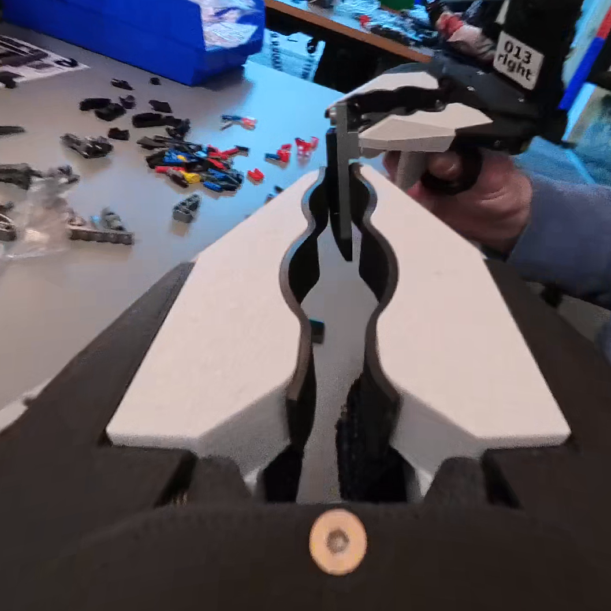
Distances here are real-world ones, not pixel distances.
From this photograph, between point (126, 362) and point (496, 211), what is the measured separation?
32.1 cm

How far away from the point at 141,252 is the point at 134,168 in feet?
0.375

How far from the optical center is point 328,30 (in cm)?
158.9

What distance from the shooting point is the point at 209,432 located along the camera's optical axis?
0.069m

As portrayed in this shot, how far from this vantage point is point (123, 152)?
40.1cm

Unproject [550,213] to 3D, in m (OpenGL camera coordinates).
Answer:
(0.196, 0.076, -0.352)

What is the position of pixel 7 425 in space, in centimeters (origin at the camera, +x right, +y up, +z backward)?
(-11.7, -4.3, -20.7)

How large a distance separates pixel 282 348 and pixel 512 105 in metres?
0.296

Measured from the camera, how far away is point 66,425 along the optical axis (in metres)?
0.072

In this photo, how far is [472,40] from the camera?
1688 millimetres

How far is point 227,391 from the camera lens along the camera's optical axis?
7.4 centimetres

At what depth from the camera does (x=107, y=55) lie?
22.48 inches

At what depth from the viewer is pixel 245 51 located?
623 mm

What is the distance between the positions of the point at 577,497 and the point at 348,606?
31 millimetres

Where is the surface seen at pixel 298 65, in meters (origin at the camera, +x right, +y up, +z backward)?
(-0.047, 1.551, -2.746)

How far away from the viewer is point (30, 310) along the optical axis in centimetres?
25.8
